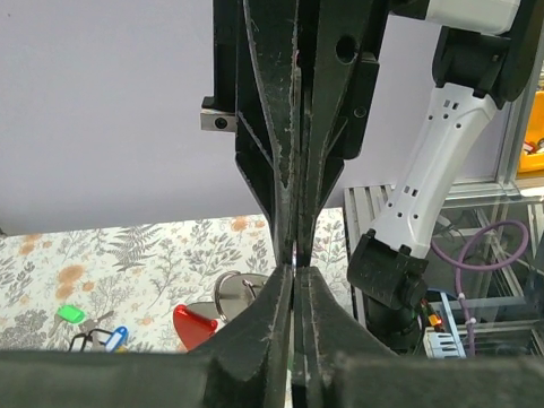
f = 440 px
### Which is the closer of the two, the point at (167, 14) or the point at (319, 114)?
the point at (319, 114)

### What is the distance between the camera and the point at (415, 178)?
approximately 484 millimeters

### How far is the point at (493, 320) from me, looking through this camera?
approximately 566 millimeters

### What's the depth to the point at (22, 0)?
approximately 672 millimeters

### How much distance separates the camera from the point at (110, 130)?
approximately 797 millimeters

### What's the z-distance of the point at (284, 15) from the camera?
approximately 150 millimeters

